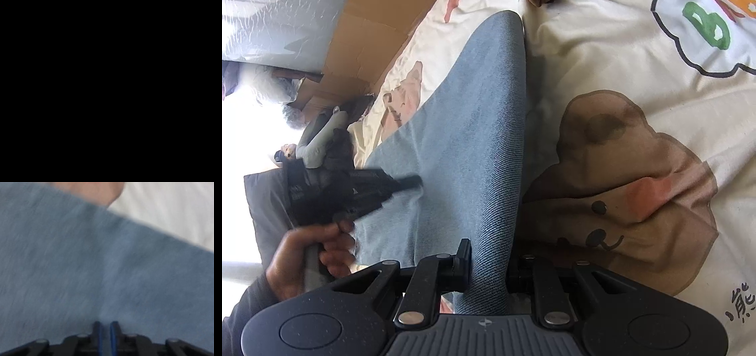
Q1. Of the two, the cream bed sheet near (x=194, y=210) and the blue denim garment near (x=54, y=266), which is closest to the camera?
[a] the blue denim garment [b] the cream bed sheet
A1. [a]

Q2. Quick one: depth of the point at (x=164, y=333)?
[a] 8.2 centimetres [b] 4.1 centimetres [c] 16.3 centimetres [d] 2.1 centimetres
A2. [c]

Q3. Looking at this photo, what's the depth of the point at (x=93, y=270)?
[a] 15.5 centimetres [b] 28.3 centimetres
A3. [a]

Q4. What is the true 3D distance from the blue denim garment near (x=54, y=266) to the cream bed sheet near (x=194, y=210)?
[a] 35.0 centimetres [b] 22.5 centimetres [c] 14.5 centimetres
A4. [b]

